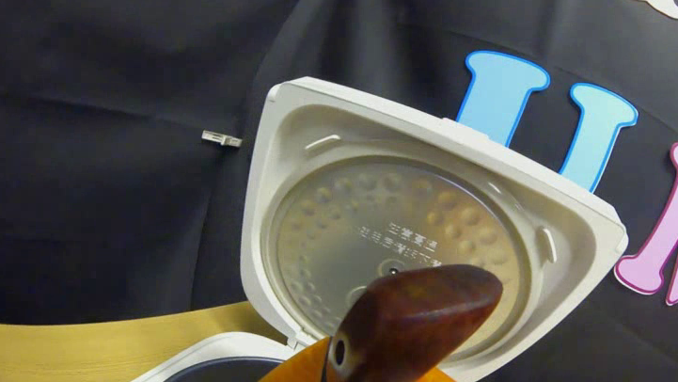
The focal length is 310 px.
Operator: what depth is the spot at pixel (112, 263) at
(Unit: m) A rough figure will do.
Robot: 0.72 metres
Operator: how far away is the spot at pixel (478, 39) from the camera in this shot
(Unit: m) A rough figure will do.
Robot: 0.48 metres
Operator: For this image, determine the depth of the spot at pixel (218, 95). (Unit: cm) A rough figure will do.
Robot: 73 centimetres
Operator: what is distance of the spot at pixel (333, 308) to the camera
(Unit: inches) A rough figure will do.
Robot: 9 inches
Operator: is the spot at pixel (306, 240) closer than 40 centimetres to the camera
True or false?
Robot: true
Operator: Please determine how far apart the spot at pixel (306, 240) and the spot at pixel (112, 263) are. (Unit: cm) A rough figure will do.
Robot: 89 centimetres
